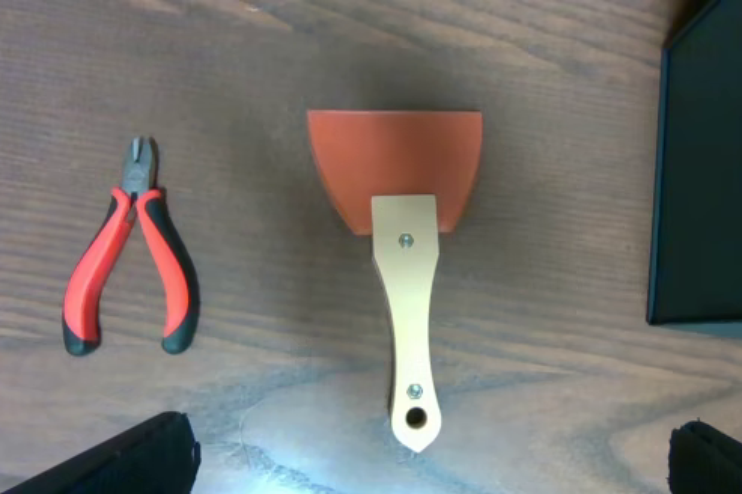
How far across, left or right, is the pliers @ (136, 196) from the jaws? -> My estimate is 0.148 m to the left.
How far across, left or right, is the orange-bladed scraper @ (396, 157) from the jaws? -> My estimate is 0.021 m to the left.
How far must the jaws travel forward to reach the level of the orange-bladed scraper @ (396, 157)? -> It's 0.193 m.
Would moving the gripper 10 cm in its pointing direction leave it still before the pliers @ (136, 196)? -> yes
